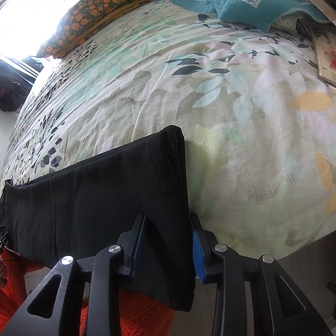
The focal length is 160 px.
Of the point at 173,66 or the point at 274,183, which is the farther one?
the point at 173,66

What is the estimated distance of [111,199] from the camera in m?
0.140

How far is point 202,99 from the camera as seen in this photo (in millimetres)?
146

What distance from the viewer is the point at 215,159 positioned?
11.8 centimetres

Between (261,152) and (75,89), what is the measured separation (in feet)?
1.515

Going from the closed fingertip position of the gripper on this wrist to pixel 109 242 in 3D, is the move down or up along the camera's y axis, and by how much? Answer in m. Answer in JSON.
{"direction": "down", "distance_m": 0.024}

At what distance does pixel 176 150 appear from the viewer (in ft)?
0.387

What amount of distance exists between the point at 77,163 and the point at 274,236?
235mm

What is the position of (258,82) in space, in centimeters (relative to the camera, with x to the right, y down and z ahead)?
(9.0, -8.7, 12.4)

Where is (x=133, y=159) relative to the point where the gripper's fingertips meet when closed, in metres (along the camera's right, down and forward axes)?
(-0.026, -0.051, 0.000)

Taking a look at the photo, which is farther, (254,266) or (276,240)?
(276,240)

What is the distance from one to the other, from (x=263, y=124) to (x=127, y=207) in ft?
0.435

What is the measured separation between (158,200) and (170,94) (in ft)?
0.397

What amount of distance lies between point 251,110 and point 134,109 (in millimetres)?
132

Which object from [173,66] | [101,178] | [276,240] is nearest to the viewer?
[276,240]

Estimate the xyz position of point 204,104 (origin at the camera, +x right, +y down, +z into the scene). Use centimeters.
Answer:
(3.5, -6.2, 14.3)

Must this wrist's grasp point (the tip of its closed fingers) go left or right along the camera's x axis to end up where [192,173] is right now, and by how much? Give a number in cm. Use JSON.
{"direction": "right", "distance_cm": 2.0}

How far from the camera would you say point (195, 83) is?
0.522 ft

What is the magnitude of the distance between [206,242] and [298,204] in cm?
7.4

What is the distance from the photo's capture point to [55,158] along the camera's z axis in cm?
24.7

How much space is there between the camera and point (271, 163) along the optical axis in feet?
0.320

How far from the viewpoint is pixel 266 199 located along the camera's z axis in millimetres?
94

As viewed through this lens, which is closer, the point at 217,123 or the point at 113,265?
the point at 113,265

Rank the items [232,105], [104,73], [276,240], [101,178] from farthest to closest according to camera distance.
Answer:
[104,73] > [101,178] > [232,105] > [276,240]

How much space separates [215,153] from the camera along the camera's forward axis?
0.392ft

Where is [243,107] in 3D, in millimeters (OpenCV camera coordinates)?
(67, -55, 123)

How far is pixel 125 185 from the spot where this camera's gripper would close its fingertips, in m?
0.046
